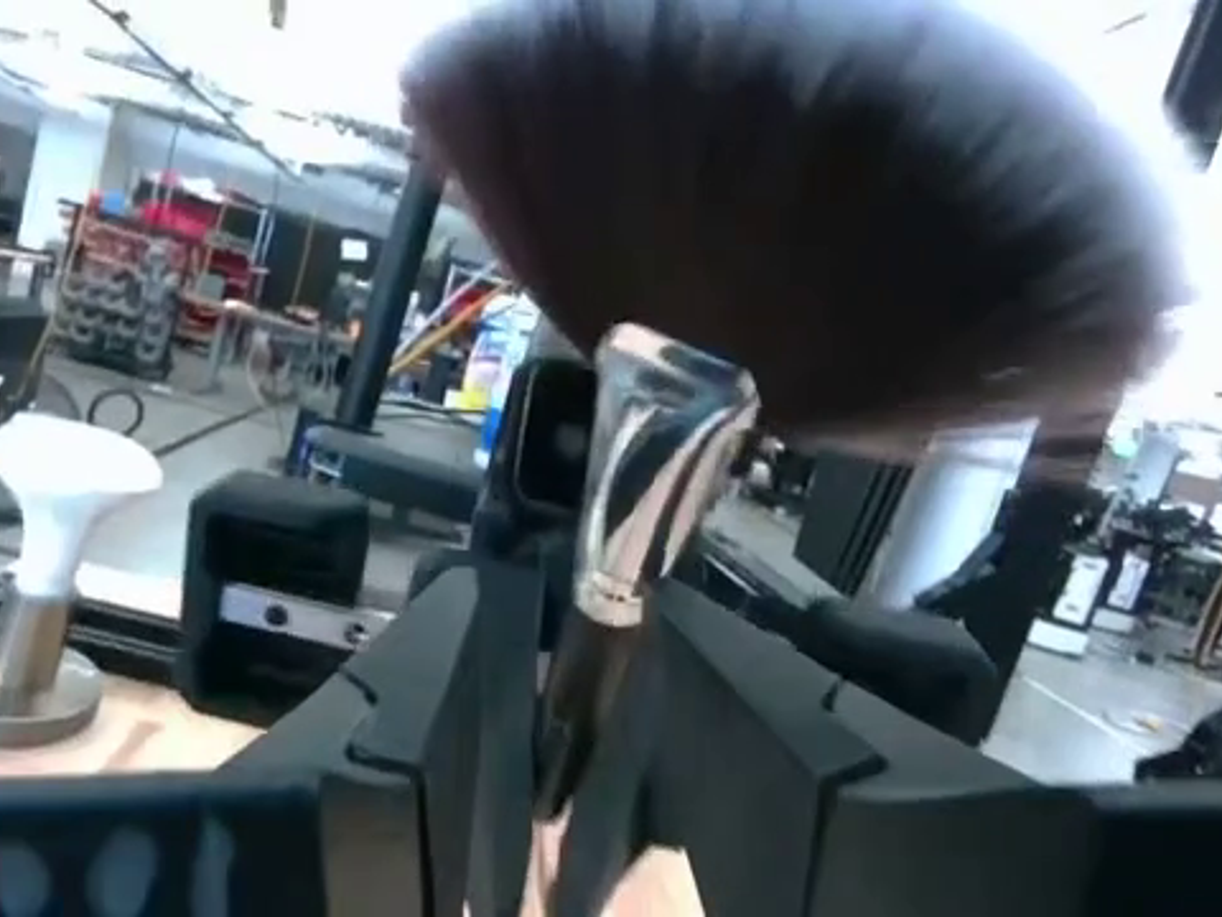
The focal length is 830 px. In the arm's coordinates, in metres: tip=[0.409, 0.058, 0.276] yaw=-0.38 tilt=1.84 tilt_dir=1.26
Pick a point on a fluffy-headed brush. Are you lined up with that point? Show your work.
Fluffy-headed brush: at (810, 182)
Spot straight below the gripper: (575, 609)
Offset right in the picture ≈ 0.013 m
Offset up in the picture ≈ -0.010 m, after correcting for the viewing angle (in raw pixels, the point is above the landing spot)
Picture right, in the arm's axes = (cos(yaw), sin(yaw)) = (cos(-0.38), sin(-0.38)) = (0.929, -0.371)
Picture up, in the arm's axes = (-sin(yaw), cos(yaw)) = (0.371, 0.929)
Move = offset right × picture right + offset up × picture up = 0.013 × (0.929, -0.371) + (-0.010) × (0.371, 0.929) = (0.008, -0.014) m
New position = tip + move = (0.409, 0.058) + (0.008, -0.014) = (0.417, 0.044) m
Length of the move = √(0.008² + (-0.014)²) = 0.016 m
Lined up (within 0.02 m)? 0.016 < 0.02, so yes
